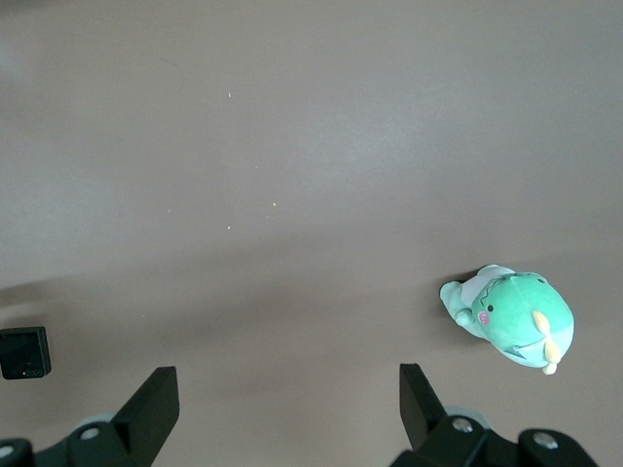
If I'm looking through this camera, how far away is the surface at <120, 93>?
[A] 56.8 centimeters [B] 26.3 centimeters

[A] 56.8 centimeters

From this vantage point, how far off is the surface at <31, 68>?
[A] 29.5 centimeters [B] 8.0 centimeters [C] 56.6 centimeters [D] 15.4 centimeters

[C] 56.6 centimeters

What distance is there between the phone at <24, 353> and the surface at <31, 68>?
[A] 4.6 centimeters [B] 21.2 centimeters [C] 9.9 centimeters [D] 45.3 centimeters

[D] 45.3 centimeters

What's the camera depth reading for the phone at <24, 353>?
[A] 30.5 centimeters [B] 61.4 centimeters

[B] 61.4 centimeters

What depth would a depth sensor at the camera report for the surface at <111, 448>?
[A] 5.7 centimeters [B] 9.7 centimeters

[B] 9.7 centimeters

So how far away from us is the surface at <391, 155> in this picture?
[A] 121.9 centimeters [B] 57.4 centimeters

[B] 57.4 centimeters

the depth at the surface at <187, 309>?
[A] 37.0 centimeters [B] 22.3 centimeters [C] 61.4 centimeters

[C] 61.4 centimeters

